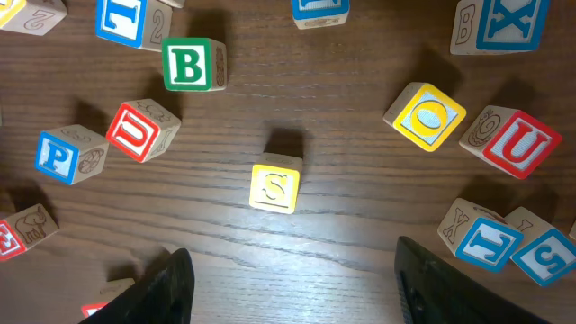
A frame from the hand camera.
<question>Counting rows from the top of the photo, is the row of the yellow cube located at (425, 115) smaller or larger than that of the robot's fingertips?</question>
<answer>Smaller.</answer>
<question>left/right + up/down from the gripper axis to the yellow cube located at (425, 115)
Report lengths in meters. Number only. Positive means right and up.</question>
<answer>[0.078, 0.027]</answer>
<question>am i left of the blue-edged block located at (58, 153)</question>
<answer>No.</answer>
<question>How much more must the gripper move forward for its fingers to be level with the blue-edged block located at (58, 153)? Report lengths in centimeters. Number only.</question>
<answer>11.0</answer>
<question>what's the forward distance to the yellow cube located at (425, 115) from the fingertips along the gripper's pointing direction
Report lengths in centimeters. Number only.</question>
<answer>8.7</answer>
